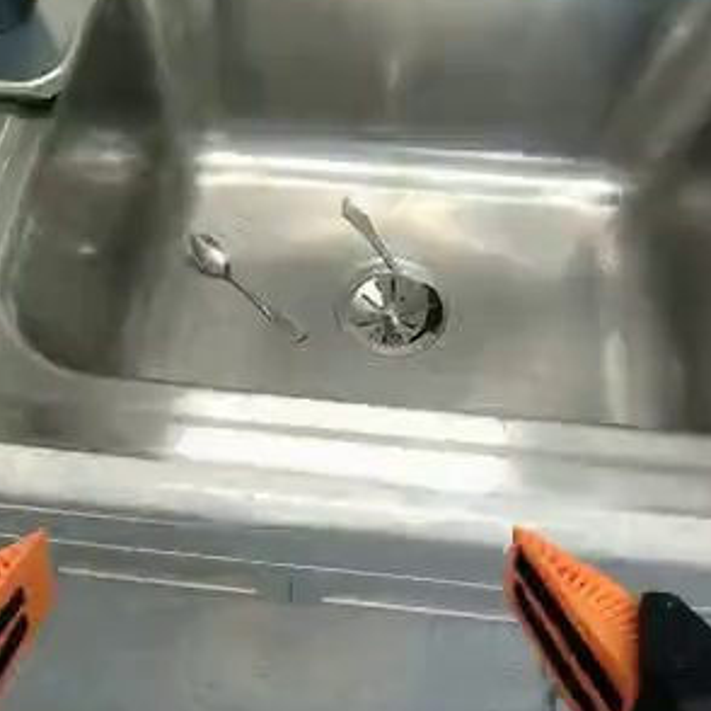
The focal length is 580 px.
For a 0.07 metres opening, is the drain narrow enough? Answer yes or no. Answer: no
